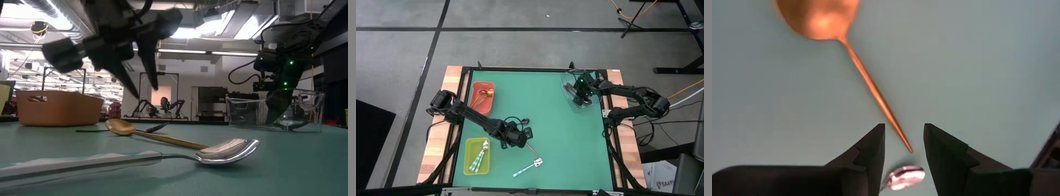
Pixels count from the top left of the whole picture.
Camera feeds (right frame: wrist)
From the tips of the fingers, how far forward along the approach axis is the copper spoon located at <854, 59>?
roughly 42 mm

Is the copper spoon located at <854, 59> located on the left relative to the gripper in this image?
yes

